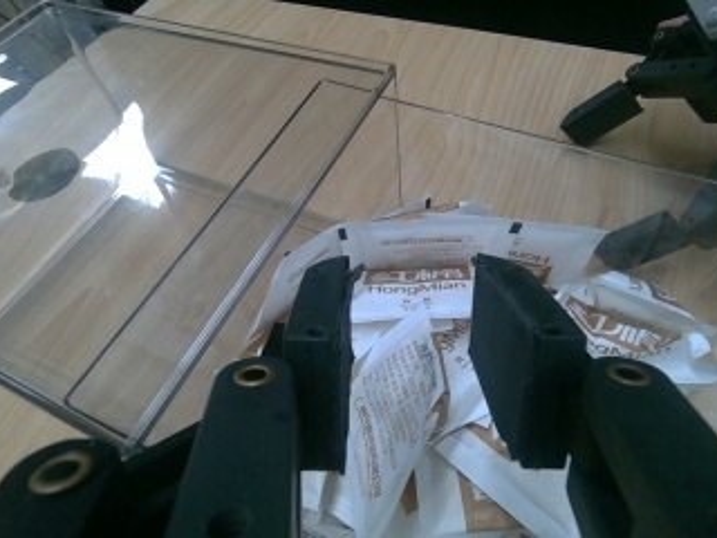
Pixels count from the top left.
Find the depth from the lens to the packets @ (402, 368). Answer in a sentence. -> The packets @ (402, 368) sit about 155 mm away.
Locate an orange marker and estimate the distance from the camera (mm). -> The camera can't see the orange marker from here.
